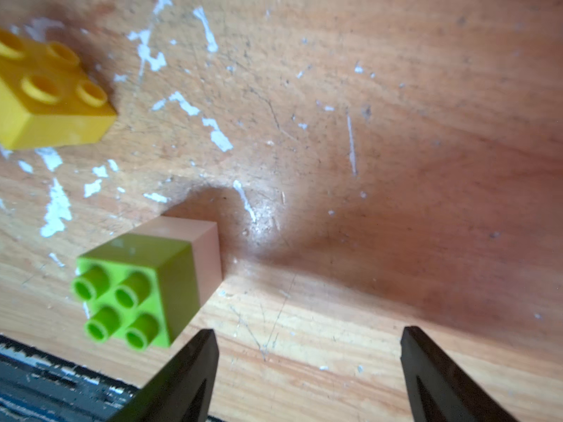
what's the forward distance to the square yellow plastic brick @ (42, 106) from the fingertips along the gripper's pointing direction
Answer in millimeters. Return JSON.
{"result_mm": 22}
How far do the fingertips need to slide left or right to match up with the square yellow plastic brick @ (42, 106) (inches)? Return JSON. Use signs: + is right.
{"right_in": -3.6}
